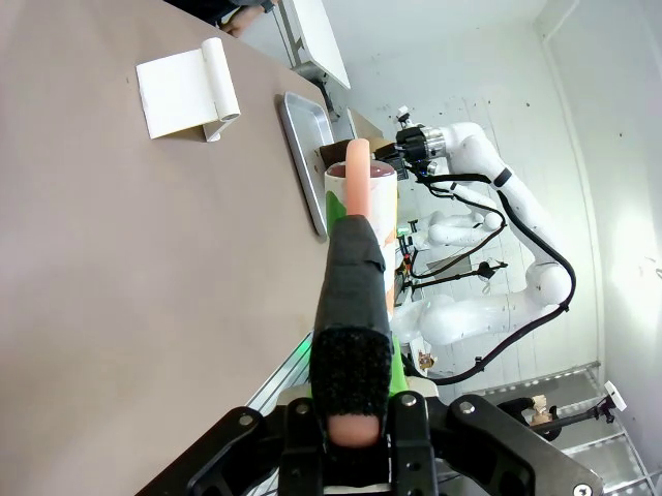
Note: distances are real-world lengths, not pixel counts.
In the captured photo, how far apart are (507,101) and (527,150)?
55.0 centimetres

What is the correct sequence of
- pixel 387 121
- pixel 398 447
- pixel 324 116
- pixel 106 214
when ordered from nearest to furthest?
pixel 398 447 < pixel 106 214 < pixel 324 116 < pixel 387 121

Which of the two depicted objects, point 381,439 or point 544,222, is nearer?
point 381,439

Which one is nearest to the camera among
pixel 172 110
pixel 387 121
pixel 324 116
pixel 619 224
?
pixel 172 110

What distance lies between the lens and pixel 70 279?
263mm

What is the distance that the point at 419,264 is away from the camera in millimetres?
2873

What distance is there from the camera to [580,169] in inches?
126.12

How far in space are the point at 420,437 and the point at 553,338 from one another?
4570 millimetres

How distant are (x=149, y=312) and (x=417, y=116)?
154.30 inches

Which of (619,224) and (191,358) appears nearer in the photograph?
(191,358)

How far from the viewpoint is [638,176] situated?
6.911ft

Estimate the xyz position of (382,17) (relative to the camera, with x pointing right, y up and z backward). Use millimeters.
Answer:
(403, 2324, -2910)

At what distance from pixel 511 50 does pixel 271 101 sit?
11.980 ft

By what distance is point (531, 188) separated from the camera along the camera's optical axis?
3.524 m

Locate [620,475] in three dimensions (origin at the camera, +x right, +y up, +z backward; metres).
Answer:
(2.384, -1.764, -2.151)

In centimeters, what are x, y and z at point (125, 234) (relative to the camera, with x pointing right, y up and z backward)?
(-21.5, 3.4, -33.4)

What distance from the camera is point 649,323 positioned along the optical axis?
2.290 metres

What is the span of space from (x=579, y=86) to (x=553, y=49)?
1.882ft

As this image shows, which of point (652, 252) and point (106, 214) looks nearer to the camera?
point (106, 214)

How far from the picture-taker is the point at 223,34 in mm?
593

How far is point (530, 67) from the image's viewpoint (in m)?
3.155

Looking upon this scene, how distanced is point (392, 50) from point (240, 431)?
165.54 inches

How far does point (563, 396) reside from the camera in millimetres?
3585
